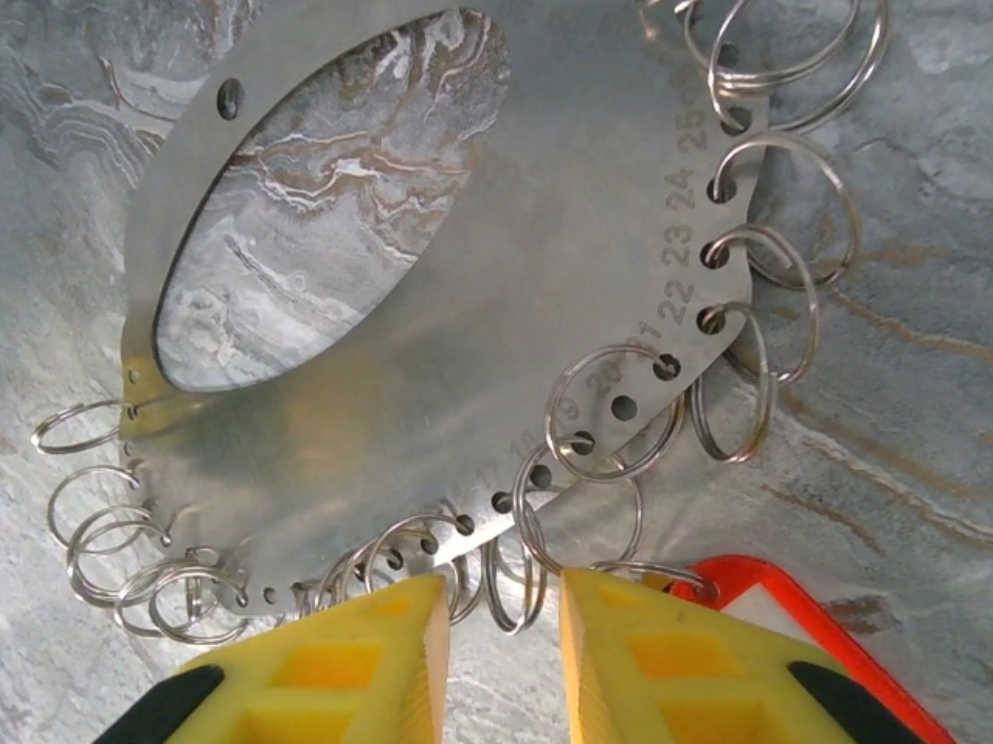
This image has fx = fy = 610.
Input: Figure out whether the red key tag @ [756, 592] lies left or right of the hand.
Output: Right, as far as I can tell.
